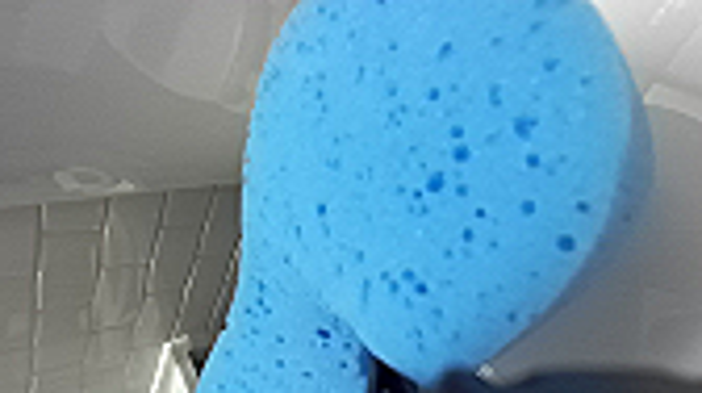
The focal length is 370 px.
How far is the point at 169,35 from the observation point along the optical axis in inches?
11.93

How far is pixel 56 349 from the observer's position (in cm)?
63.1

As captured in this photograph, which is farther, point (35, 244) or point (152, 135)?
point (35, 244)

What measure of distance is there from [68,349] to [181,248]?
267mm

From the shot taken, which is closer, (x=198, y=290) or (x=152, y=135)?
(x=152, y=135)

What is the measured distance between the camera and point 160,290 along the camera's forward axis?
69.0cm

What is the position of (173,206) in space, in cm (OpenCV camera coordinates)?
(-27.6, 1.2, 60.0)

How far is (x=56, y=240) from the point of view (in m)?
0.524

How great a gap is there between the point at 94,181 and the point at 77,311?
0.391 meters

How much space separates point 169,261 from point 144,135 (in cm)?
38.2

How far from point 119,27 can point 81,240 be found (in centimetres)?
39.2

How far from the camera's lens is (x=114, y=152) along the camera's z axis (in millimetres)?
341

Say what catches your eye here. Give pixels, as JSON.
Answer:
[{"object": "sponge", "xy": [449, 190]}]

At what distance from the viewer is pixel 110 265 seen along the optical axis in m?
0.599

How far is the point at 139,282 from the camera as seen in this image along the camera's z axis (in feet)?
2.135

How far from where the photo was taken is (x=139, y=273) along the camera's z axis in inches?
25.24

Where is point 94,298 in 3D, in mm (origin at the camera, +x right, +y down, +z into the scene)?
(-420, 169, 616)
